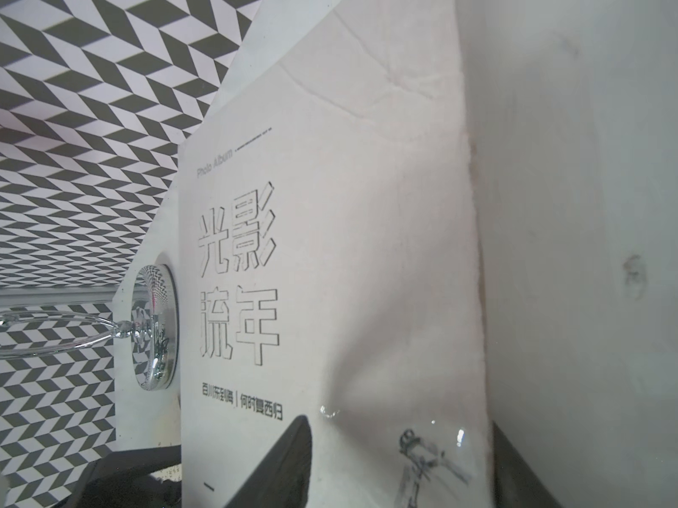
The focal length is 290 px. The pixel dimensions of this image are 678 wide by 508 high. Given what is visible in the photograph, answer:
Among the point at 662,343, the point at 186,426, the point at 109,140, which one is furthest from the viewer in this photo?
the point at 109,140

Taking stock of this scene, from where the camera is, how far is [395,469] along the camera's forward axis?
0.09 metres

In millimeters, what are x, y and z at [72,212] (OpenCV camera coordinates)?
(-398, -58, 459)

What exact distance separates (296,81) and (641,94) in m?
0.12

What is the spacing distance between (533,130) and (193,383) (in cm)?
20.6

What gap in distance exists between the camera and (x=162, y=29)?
0.24 meters

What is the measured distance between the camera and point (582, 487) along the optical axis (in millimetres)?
70

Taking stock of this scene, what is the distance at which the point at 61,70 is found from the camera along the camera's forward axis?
0.26 m

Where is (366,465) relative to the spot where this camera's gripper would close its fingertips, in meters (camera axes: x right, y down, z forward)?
(-0.002, 0.015, 0.004)

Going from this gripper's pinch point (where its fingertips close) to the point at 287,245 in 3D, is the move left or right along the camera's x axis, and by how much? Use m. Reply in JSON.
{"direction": "left", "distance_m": 0.034}

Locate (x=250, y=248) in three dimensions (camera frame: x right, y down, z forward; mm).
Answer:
(-44, -2, 147)

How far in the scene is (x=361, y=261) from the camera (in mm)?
100

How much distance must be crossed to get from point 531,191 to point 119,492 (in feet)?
0.98

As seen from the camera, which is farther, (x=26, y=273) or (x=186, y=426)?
(x=26, y=273)

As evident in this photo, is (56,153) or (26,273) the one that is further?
(26,273)

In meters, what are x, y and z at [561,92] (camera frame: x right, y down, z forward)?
(0.062, -0.042, 0.076)

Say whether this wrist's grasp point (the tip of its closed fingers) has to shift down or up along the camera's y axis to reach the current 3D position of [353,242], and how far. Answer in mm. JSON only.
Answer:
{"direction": "up", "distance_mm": 57}

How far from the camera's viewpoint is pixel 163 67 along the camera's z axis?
10.74 inches

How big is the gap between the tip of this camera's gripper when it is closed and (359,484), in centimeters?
2.4

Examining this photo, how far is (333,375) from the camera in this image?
10.7 cm

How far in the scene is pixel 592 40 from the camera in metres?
0.07

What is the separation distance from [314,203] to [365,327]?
50 mm

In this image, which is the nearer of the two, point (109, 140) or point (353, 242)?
point (353, 242)

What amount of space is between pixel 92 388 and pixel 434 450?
2.966ft

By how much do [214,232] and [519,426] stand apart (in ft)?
0.55

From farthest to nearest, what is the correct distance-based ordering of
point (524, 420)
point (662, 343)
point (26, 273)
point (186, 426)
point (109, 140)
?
1. point (26, 273)
2. point (109, 140)
3. point (186, 426)
4. point (524, 420)
5. point (662, 343)

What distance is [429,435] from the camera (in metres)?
0.08
